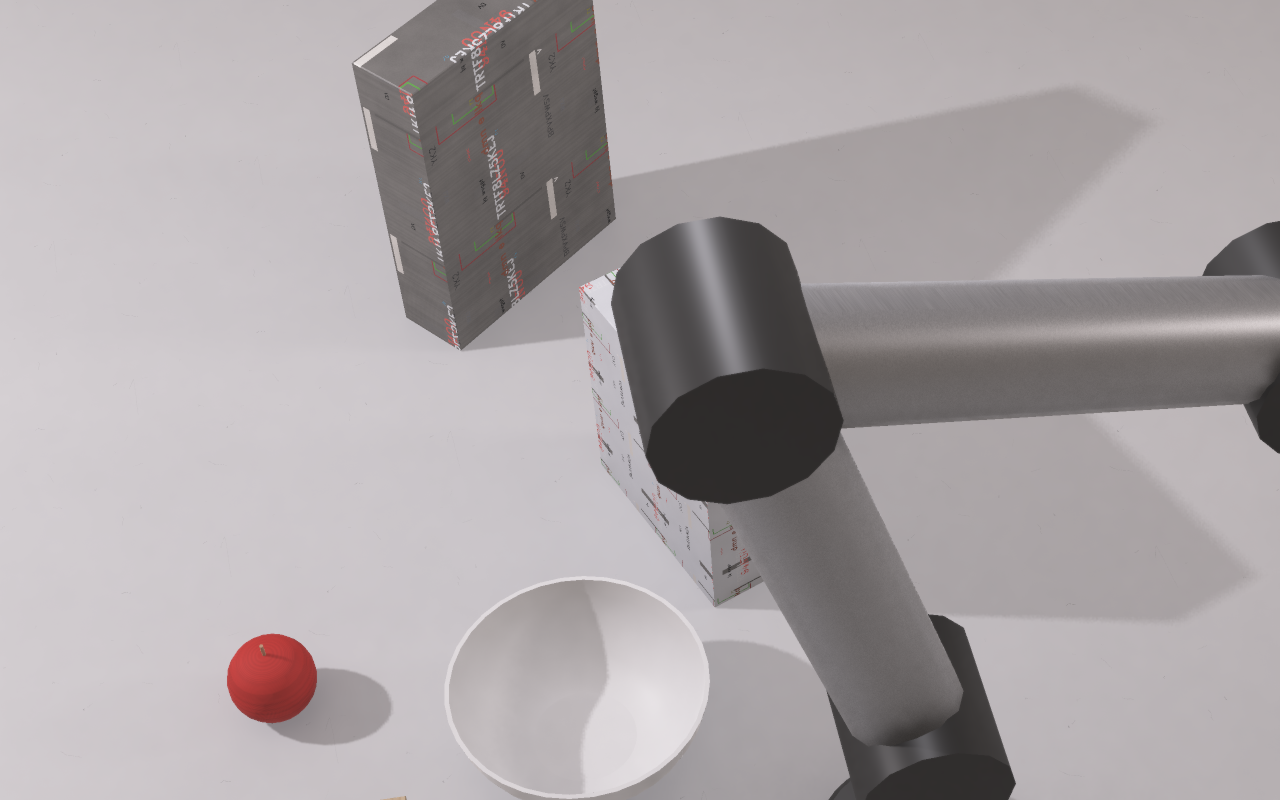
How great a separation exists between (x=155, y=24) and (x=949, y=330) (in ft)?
3.884

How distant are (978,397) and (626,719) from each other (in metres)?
0.501

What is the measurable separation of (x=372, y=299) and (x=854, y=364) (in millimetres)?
817

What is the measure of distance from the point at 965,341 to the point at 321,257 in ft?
2.839

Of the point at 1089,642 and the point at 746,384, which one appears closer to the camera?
the point at 746,384

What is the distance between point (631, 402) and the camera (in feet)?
4.912

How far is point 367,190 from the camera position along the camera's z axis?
6.061 ft

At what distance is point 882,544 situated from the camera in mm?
1113

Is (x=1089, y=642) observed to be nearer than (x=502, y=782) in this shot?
No

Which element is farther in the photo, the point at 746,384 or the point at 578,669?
the point at 578,669

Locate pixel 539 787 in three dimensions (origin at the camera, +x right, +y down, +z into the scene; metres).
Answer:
(-0.066, 0.254, 1.436)

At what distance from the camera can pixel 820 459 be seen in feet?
3.283

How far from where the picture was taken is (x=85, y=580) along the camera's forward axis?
1.591 metres

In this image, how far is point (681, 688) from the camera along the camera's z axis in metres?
1.458

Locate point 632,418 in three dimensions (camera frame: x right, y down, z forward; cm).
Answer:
(-0.5, 1.3, 151.1)

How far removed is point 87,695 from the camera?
4.997 feet

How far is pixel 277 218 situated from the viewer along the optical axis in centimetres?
183.2

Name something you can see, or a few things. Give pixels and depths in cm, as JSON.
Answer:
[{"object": "bowl", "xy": [577, 690], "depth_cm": 149.2}]
